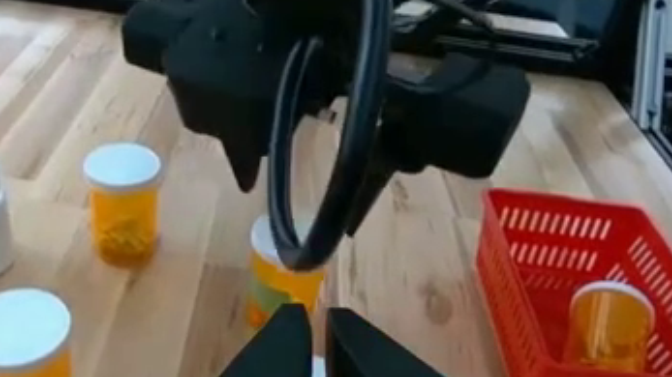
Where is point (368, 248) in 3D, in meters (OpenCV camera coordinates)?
(0.022, 0.042, 0.443)

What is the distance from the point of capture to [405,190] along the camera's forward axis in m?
0.510

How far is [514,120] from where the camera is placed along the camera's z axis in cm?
25.2

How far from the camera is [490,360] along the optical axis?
37.7 cm

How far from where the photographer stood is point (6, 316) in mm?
253

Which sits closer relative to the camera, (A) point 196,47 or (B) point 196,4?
(A) point 196,47

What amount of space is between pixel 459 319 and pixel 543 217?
0.092 meters

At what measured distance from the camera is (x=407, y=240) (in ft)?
1.502

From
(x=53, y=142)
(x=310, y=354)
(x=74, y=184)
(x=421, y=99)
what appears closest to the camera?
(x=310, y=354)

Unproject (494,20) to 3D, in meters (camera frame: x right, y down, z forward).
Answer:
(0.199, -0.213, 0.841)

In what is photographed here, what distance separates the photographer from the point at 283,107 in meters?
0.211

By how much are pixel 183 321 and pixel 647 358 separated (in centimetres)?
27.8

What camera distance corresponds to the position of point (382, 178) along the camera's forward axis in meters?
0.297

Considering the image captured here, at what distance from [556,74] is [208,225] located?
0.498 metres

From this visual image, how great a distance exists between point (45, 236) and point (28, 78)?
23.1cm

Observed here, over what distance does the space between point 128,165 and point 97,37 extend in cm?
34.7

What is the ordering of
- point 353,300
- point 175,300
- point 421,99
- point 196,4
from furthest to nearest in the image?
point 353,300
point 175,300
point 196,4
point 421,99

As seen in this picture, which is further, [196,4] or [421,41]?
[421,41]

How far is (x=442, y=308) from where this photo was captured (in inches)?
16.02

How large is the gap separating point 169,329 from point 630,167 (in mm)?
456

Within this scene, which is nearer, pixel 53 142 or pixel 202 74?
pixel 202 74

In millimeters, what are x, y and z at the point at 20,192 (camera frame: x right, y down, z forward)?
(-224, 2, 423)

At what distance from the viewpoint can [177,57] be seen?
23.0 cm
